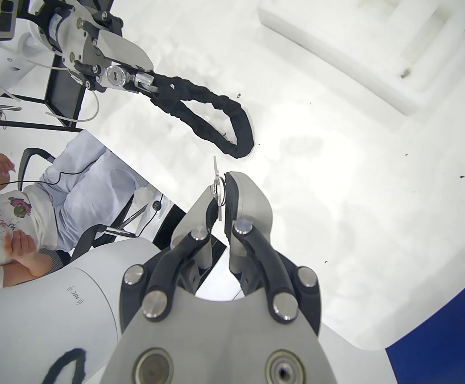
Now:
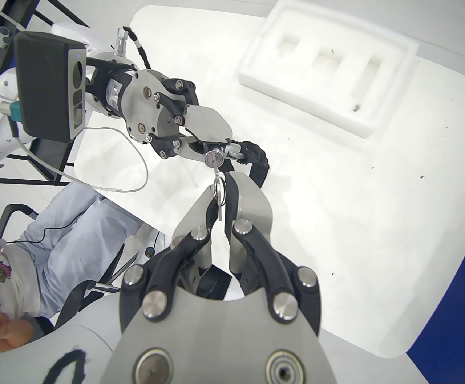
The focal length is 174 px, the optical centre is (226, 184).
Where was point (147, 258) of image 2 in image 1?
[155, 210]
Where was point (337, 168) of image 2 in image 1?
[362, 149]
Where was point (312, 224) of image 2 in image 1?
[317, 208]
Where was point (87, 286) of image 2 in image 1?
[98, 229]
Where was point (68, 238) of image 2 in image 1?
[81, 185]
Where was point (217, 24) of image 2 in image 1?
out of view
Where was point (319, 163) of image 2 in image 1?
[341, 140]
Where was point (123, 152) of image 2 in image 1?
[126, 103]
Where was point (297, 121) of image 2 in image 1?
[326, 81]
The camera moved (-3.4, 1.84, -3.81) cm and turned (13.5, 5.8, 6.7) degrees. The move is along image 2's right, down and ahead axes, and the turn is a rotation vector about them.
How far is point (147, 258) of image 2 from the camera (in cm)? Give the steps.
Same point in image 1: (155, 210)
Lens distortion: small
With the camera's turn undone = (155, 210) rotated by (-13.5, -5.8, -6.7) degrees = (134, 267)
Parallax in x = 134 - 147 = -13 px
Pixels from centre = 134 - 226 = -92 px
Depth = (focal length * move right - pixels from centre * move ahead) / parallax = (174 * (-3.4) - (-92) * (-3.81)) / (-13) = (-591.6 - 350.52) / (-13) = -942.12 / (-13) = 72.5 cm
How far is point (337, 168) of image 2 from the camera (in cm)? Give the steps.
Same point in image 1: (362, 149)
Lens distortion: too large to triangulate
Depth ≈ 35.6 cm
